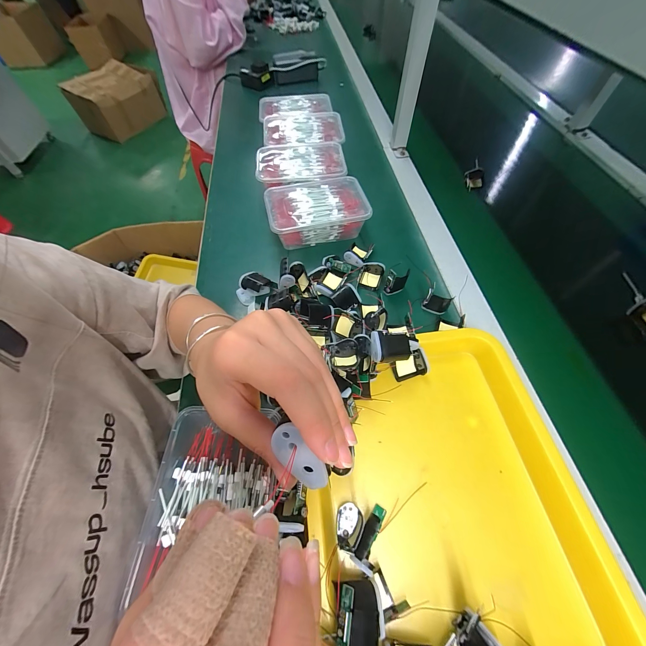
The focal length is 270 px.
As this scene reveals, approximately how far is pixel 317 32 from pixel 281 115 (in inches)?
29.56

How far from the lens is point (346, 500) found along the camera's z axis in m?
0.281

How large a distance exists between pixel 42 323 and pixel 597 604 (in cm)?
49.7

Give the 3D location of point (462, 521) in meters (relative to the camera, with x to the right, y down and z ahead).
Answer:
(0.140, 0.198, 0.272)

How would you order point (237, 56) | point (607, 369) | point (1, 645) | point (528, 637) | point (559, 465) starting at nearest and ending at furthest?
point (1, 645)
point (528, 637)
point (559, 465)
point (607, 369)
point (237, 56)

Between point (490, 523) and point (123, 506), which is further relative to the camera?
point (490, 523)

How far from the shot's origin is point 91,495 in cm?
20.8

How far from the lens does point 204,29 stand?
81.1 cm

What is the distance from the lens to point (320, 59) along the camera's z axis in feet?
2.529

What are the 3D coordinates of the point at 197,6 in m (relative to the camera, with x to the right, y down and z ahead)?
(-0.357, -0.900, 0.773)

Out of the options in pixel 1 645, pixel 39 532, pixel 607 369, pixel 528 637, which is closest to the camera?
pixel 1 645

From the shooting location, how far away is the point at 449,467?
11.77 inches

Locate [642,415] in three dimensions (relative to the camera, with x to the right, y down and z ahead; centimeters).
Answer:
(51.6, 15.0, 43.8)

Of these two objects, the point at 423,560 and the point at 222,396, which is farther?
the point at 423,560

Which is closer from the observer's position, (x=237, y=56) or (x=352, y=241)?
(x=352, y=241)

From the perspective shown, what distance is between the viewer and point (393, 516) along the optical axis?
276 mm

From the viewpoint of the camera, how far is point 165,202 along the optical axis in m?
1.811

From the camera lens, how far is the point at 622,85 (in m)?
0.566

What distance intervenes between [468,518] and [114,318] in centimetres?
39.6

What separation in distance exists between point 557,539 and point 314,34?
4.951 ft

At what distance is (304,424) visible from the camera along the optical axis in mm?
117

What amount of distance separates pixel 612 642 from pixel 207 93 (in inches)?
59.12

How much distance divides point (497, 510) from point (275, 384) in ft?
0.984
